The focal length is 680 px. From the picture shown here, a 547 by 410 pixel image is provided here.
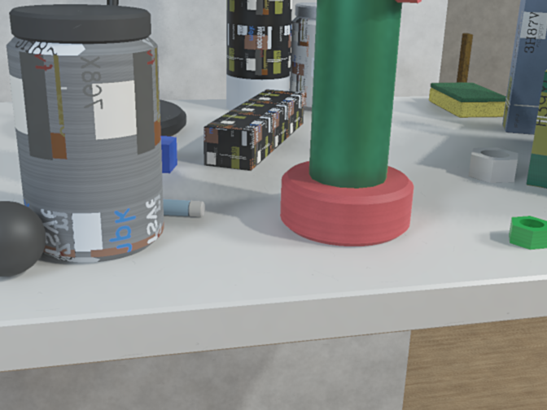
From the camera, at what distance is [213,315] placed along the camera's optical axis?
36.7cm

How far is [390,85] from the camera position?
43.0cm

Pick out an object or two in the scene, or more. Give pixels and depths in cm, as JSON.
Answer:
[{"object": "jar", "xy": [88, 127], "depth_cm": 37.5}, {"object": "sponge", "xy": [467, 100], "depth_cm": 79.3}, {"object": "ball", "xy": [4, 238], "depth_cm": 36.7}]

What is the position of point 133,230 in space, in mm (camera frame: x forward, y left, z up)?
(409, 84, -15)

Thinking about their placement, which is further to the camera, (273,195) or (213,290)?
(273,195)

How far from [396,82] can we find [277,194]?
2.178 feet

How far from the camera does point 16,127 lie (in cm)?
39.5

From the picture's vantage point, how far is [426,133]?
729mm

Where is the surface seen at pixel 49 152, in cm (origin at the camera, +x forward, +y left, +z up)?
(38.1, 12.5, 2.9)

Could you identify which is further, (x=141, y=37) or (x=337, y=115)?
(x=337, y=115)

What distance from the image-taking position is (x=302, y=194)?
17.29 inches

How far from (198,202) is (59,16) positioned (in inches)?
6.54

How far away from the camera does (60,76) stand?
36.4 cm

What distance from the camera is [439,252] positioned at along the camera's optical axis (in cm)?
43.5

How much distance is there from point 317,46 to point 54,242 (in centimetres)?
20.1

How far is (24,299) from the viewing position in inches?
14.39

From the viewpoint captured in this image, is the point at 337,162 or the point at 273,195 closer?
the point at 337,162

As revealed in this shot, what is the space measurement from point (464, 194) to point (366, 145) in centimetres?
14.9
